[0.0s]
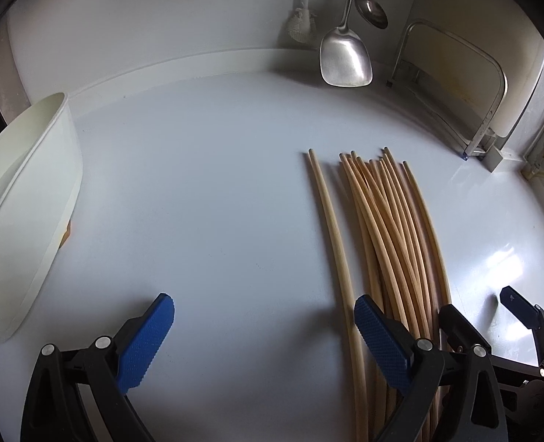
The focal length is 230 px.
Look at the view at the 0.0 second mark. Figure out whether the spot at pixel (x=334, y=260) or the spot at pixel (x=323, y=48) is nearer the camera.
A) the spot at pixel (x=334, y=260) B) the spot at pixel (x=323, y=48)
A
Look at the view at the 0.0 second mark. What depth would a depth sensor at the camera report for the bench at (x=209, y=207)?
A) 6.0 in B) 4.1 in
A
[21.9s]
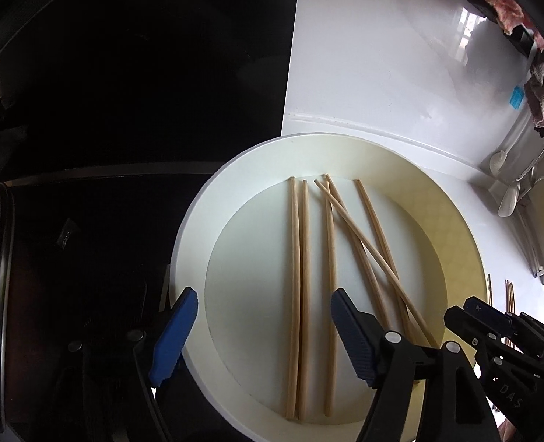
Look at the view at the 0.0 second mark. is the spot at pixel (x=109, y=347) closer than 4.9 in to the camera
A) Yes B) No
A
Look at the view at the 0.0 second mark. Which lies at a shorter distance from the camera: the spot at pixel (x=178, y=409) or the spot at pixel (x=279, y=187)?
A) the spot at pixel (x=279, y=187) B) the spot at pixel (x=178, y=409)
B
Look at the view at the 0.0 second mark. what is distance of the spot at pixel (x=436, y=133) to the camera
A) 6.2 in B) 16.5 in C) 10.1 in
C
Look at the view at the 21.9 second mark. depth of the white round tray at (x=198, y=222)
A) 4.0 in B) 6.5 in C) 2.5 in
B
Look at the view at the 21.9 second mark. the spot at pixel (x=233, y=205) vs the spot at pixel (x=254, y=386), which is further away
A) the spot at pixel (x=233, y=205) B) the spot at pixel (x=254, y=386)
A
